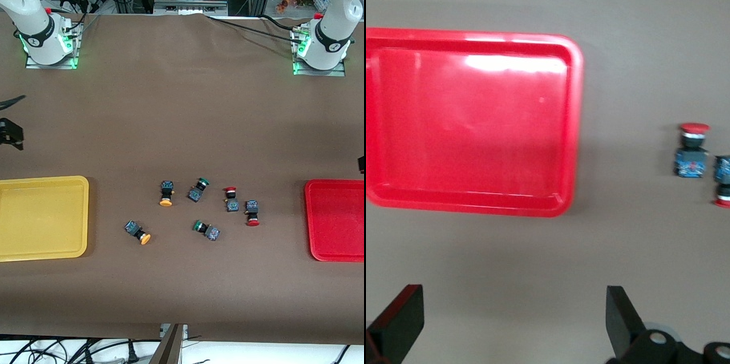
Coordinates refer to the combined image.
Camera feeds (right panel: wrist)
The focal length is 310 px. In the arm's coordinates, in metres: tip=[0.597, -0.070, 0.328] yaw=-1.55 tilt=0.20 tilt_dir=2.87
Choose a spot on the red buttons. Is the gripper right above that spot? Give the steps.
Red buttons: pixel (693, 152)
Going straight down, the gripper lands at: (540, 155)
Offset right in the picture ~ 0.222 m
Offset up in the picture ~ 0.008 m
Picture right, in the arm's axes = (cos(yaw), sin(yaw)) = (cos(-1.55), sin(-1.55)) = (0.021, -1.000)
Picture up, in the arm's axes = (-sin(yaw), cos(yaw)) = (1.000, 0.021)
Move = offset right * picture right + offset up * picture up = 0.222 * (0.021, -1.000) + 0.008 * (1.000, 0.021) = (0.013, -0.222) m
New position = tip + move = (0.597, -0.070) + (0.013, -0.222) = (0.610, -0.292) m
Length of the move = sqrt(0.013**2 + (-0.222)**2) = 0.222 m
Lined up (within 0.02 m)? 0.222 >= 0.02, so no
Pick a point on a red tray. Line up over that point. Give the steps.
Red tray: pixel (465, 123)
Going straight down, the gripper lands at: (540, 155)
Offset right in the picture ~ -0.115 m
Offset up in the picture ~ 0.051 m
Picture right, in the arm's axes = (cos(yaw), sin(yaw)) = (cos(-1.55), sin(-1.55)) = (0.021, -1.000)
Picture up, in the arm's axes = (-sin(yaw), cos(yaw)) = (1.000, 0.021)
Move = offset right * picture right + offset up * picture up = -0.115 * (0.021, -1.000) + 0.051 * (1.000, 0.021) = (0.049, 0.116) m
New position = tip + move = (0.597, -0.070) + (0.049, 0.116) = (0.646, 0.046) m
Length of the move = sqrt(0.049**2 + 0.116**2) = 0.126 m
Already lined up (within 0.02 m)? 0.126 >= 0.02, so no
